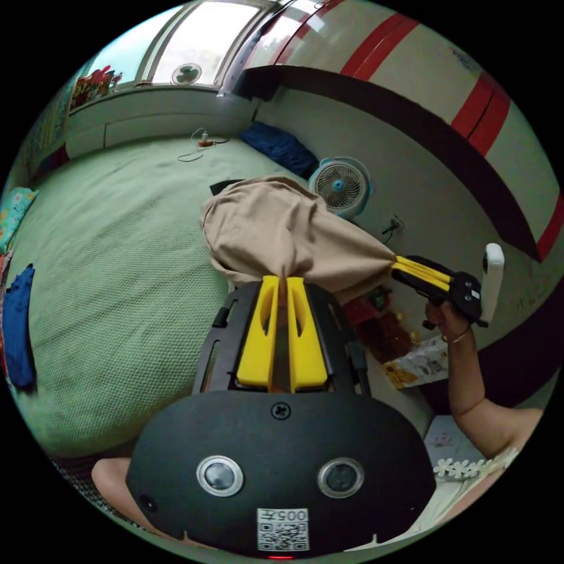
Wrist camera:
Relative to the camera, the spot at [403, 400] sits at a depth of 1.046 m.
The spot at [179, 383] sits 0.262 m from the camera.
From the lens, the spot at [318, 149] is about 0.991 m away.
